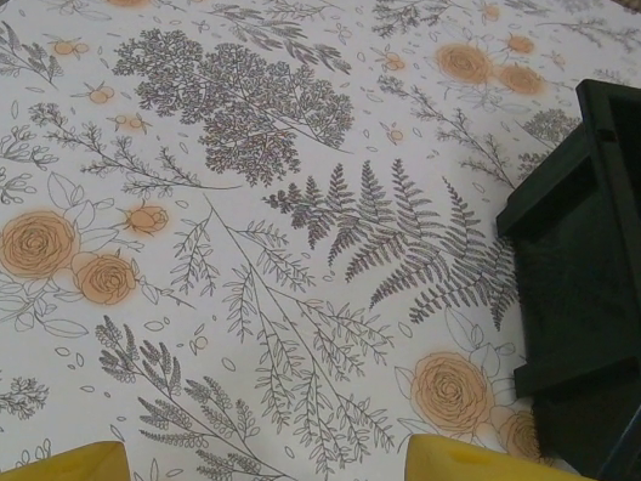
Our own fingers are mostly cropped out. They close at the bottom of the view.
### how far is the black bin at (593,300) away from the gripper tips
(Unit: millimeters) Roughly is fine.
179mm.

